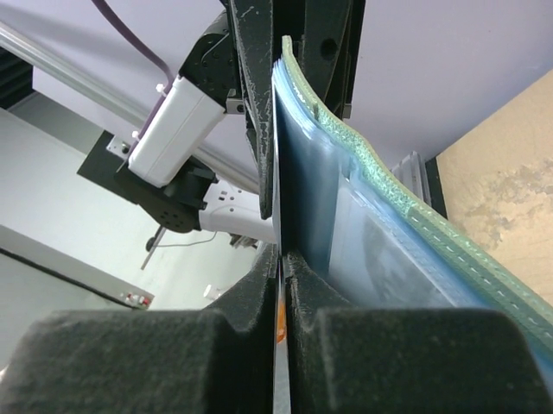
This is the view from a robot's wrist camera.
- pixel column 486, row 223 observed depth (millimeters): 463
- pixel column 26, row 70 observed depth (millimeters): 2881
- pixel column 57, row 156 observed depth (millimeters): 2825
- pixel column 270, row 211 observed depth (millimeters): 163
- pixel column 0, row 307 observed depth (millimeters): 2366
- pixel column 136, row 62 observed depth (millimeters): 666
